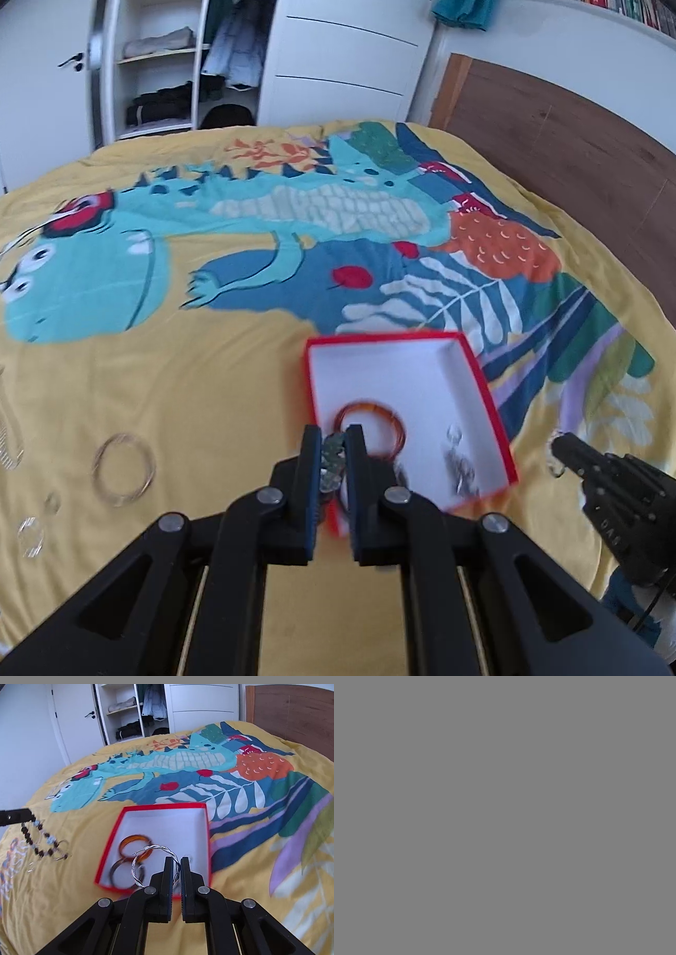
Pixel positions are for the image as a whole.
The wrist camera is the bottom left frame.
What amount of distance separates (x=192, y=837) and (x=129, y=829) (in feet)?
0.498

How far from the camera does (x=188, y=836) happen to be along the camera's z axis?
314 mm

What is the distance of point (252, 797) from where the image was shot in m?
0.354

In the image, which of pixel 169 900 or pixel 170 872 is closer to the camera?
pixel 169 900

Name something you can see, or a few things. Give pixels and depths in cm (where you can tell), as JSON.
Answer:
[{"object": "yellow bedspread", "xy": [53, 899]}, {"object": "beaded bracelet", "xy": [42, 838]}, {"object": "twisted silver hoop", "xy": [149, 864]}, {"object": "red box", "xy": [163, 807], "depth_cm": 34.9}]

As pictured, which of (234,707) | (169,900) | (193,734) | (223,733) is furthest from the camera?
(234,707)

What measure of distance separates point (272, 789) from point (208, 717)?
1276 millimetres

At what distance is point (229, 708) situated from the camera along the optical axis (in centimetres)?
109.5

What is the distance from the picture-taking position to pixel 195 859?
27.1 centimetres

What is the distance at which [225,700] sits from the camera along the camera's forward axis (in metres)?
1.039

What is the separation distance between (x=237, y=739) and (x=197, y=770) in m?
0.340

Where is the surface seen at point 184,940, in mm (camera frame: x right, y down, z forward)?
(22, 178, 163)

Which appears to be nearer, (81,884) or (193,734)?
(81,884)

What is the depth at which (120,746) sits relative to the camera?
0.980 meters

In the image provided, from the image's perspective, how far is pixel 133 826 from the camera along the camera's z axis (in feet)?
1.171

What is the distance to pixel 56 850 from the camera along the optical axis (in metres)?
0.351

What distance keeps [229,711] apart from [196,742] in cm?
85.1

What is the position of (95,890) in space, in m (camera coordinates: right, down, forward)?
(-0.147, 0.142, 0.250)
